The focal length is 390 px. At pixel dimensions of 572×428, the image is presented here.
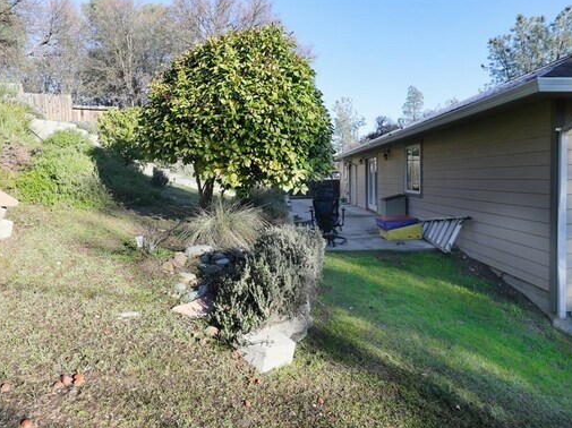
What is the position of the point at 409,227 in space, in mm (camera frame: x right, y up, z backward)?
(2497, -261, -8184)

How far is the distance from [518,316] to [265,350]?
3.79 metres

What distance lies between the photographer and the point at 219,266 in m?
4.02

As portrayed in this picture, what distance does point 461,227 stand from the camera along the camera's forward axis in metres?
7.32

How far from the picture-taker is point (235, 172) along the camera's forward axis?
4944mm

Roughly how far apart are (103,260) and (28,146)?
349 cm

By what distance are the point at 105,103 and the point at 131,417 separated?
31767mm

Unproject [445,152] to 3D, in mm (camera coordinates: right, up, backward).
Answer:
(3172, 1239, -8061)

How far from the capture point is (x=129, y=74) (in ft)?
85.4

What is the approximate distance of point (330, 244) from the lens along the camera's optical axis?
24.7 ft

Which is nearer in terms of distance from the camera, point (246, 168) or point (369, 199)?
point (246, 168)

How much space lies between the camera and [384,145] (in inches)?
456

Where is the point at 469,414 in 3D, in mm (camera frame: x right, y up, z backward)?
(1200, -1323, -2679)

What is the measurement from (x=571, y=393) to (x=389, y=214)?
23.0 feet

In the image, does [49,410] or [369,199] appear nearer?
[49,410]

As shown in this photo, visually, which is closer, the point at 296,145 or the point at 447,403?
the point at 447,403

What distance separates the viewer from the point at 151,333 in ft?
9.21

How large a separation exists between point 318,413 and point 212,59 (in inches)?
169

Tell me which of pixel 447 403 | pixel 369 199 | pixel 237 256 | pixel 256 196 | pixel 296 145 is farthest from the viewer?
pixel 369 199

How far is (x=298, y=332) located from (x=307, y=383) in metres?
0.61

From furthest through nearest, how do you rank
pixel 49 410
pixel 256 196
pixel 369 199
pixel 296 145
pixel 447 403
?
pixel 369 199 → pixel 256 196 → pixel 296 145 → pixel 447 403 → pixel 49 410

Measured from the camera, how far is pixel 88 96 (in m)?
27.2

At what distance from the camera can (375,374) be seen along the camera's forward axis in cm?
287
